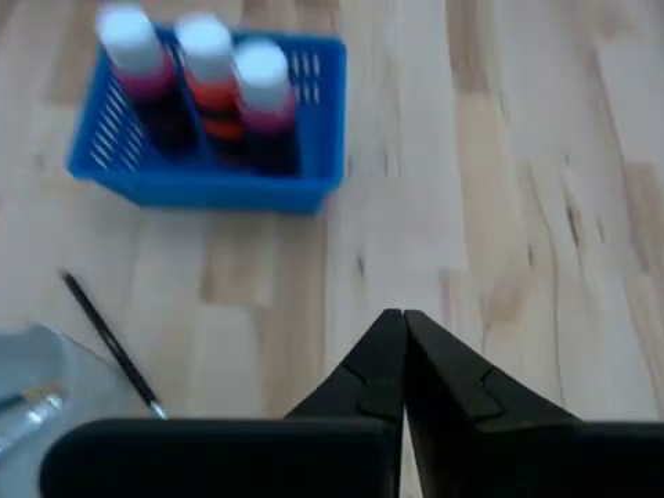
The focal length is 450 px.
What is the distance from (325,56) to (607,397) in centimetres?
28.6

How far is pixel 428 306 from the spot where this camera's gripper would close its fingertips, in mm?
188

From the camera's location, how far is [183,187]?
265 millimetres

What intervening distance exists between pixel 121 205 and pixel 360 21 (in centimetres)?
24.4

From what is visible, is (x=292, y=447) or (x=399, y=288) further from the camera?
(x=399, y=288)

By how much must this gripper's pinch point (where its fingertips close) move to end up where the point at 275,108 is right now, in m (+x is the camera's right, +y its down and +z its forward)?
(-0.048, -0.096, 0.139)

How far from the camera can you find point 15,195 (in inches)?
12.41

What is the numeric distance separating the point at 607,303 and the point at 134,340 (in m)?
0.31

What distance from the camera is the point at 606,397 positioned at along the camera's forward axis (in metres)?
0.27

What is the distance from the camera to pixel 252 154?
289 millimetres

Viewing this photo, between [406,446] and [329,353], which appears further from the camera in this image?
[329,353]

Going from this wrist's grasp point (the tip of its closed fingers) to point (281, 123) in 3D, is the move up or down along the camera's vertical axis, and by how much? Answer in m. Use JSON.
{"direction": "up", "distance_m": 0.090}

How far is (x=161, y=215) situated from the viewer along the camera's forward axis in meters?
0.31

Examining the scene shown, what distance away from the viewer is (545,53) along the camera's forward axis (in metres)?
0.37

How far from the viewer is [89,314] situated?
0.926 ft

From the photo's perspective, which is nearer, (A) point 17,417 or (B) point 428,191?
(A) point 17,417

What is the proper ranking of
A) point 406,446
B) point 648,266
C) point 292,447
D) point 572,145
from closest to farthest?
point 292,447 < point 406,446 < point 648,266 < point 572,145

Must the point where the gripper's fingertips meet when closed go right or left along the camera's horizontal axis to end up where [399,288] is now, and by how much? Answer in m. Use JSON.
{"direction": "right", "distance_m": 0.027}

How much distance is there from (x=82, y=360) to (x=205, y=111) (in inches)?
5.94

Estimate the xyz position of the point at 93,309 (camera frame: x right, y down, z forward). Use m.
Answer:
(-0.146, 0.037, 0.285)

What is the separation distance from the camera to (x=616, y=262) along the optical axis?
303 millimetres

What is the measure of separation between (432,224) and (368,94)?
4.70 inches

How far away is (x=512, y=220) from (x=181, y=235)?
9.02 inches

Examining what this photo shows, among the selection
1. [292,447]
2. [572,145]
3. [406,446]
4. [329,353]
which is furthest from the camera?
[572,145]

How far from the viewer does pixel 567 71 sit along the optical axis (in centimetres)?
36.7

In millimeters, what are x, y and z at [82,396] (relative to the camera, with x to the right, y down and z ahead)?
(-124, 74, 231)

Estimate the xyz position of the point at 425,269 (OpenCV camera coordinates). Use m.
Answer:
(0.063, 0.014, 0.300)
